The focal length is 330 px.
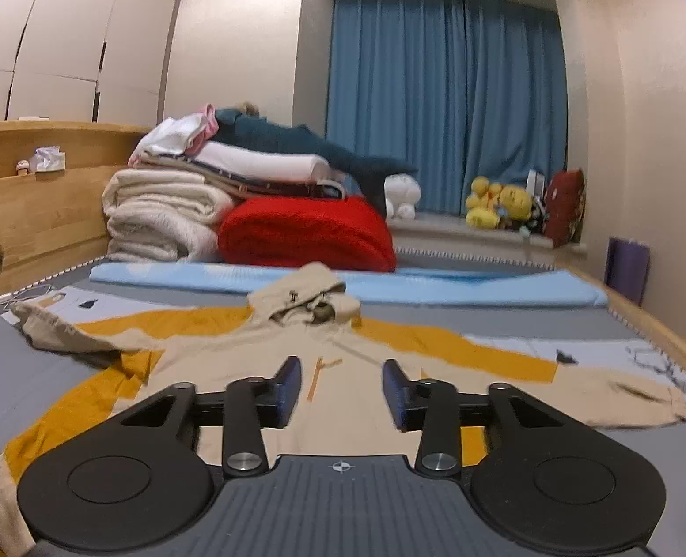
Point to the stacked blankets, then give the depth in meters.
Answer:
(164, 217), 1.025 meters

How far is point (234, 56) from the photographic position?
4.475 ft

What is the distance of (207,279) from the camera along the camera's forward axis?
0.933 m

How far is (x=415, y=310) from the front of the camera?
2.731 ft

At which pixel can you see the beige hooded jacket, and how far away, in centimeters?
[346,367], 55.4 centimeters

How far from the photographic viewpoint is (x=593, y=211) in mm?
1221

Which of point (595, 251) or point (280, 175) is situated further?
point (595, 251)

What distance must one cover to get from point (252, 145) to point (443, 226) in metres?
0.884

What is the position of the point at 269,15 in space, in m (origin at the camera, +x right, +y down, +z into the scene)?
(-0.377, -1.352, 1.270)

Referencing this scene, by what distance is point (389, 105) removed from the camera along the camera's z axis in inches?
75.96

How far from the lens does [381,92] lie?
1.912 metres

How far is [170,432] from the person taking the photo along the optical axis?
6.1cm

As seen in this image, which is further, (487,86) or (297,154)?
(487,86)

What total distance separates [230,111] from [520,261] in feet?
4.640

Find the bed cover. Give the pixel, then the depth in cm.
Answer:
(529, 348), 63.0 cm

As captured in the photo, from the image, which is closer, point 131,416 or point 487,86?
point 131,416

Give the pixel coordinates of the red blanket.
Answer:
(306,231)

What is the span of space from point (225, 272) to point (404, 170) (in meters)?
0.662

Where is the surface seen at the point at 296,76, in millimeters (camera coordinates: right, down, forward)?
(-224, -974, 1368)

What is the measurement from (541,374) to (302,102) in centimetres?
158.4

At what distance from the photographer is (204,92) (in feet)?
4.746
